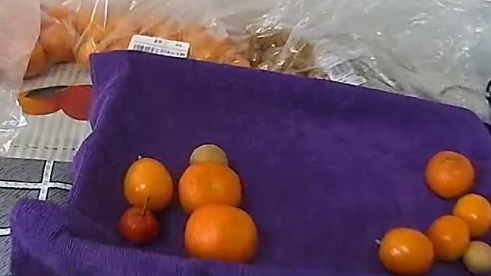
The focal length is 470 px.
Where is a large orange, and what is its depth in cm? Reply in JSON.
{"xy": [219, 231], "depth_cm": 25.6}
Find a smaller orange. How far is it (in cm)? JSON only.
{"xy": [447, 231], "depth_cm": 29.4}
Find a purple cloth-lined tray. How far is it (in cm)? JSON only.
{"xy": [329, 159], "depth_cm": 37.0}
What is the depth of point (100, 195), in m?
0.28
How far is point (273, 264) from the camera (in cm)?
28.4
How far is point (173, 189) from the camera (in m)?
0.32
